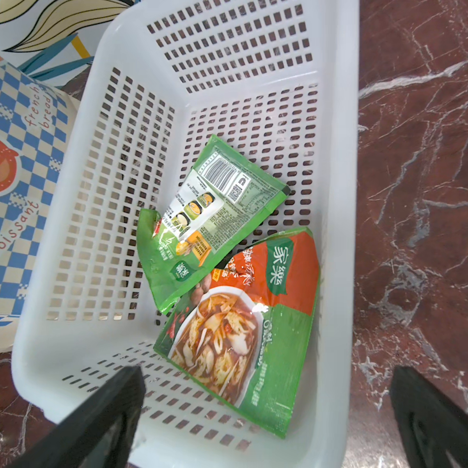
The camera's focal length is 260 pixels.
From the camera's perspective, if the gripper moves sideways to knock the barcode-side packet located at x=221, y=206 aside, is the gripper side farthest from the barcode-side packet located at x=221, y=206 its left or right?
right
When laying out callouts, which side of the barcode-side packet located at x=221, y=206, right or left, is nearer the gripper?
right
